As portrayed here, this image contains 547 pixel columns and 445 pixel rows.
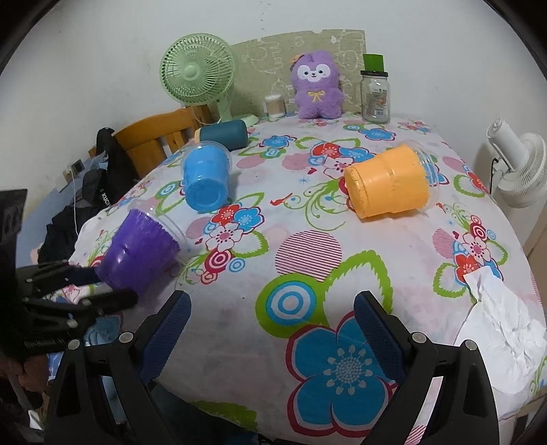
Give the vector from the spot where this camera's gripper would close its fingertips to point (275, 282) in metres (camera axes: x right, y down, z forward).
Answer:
(0.002, 0.002, 0.038)

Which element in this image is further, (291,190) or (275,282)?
(291,190)

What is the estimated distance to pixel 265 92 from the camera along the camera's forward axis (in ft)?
1.889

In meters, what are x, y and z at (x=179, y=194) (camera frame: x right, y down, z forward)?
(-0.151, -0.066, 0.320)

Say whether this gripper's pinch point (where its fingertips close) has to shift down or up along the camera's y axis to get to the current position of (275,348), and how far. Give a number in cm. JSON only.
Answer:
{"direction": "down", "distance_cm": 4.0}

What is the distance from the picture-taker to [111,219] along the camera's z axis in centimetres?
32.1

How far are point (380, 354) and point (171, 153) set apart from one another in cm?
99.4

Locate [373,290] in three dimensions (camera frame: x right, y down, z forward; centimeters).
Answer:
(7.8, 4.3, 14.3)

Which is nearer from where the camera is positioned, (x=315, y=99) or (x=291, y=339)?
(x=291, y=339)

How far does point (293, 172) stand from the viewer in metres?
0.295

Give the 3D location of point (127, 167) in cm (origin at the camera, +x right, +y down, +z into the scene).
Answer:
(-72.8, -33.6, 84.3)

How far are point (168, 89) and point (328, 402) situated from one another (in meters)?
0.689

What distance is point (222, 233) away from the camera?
224 mm

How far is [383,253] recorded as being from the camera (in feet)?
0.542

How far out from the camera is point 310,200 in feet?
0.779

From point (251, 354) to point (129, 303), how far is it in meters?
0.107

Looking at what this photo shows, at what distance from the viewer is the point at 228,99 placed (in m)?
0.539

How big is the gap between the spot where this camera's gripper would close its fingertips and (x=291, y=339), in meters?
0.037

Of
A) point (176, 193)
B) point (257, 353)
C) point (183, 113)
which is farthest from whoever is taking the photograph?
point (183, 113)

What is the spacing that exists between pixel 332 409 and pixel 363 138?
1.389 ft

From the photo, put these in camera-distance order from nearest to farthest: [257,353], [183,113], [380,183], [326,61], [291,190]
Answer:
1. [257,353]
2. [380,183]
3. [291,190]
4. [326,61]
5. [183,113]

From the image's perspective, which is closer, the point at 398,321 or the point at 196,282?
the point at 398,321

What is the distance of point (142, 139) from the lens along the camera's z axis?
769mm

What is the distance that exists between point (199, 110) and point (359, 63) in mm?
561

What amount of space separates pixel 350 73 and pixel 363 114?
0.565 ft

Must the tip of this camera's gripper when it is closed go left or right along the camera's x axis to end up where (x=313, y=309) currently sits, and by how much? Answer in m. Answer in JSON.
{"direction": "right", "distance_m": 0.029}

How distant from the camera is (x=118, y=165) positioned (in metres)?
0.768
